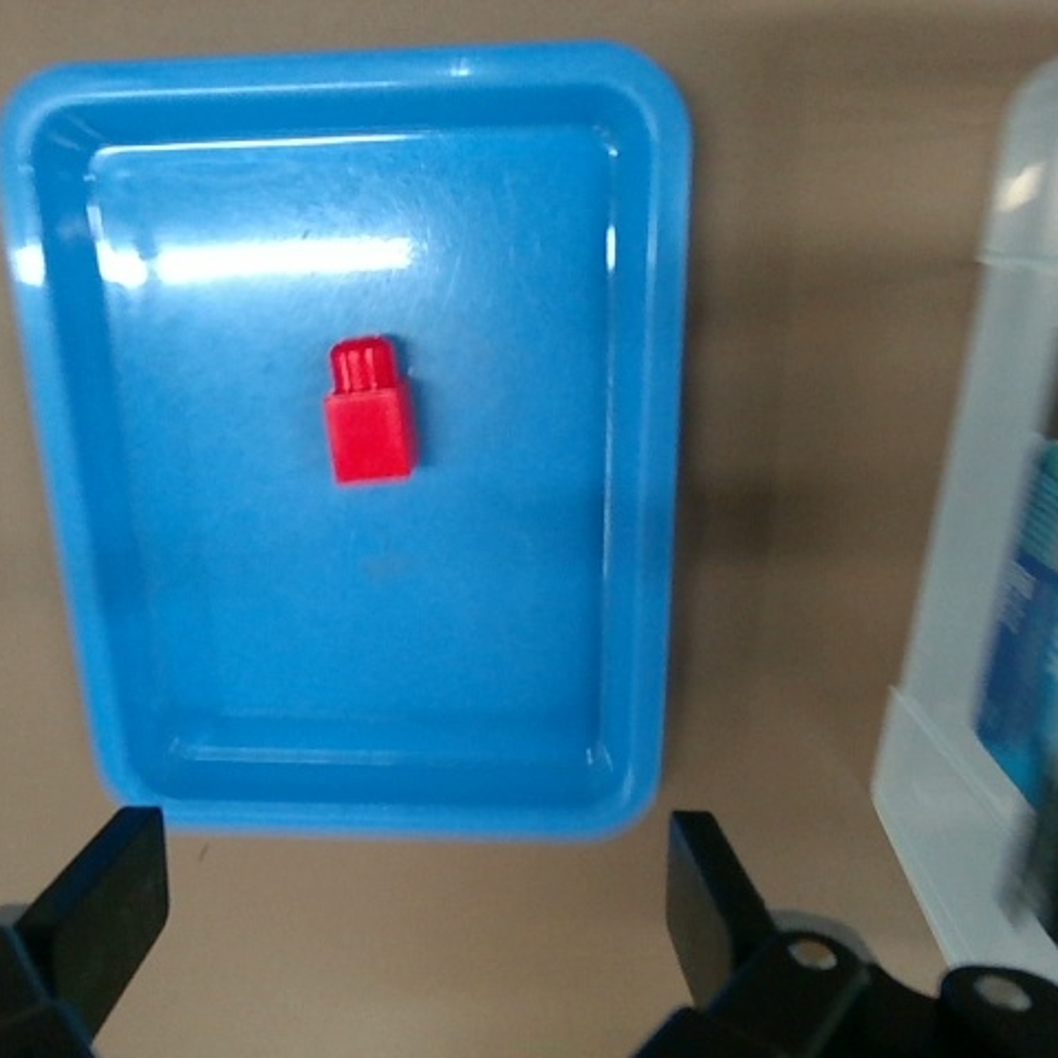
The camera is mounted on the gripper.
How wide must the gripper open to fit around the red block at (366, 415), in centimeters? 3.4 cm
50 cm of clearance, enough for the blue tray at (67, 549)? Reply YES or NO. YES
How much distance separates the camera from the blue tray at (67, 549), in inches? Somewhere near 14.5 in.
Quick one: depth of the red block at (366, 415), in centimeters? About 32.8 cm.
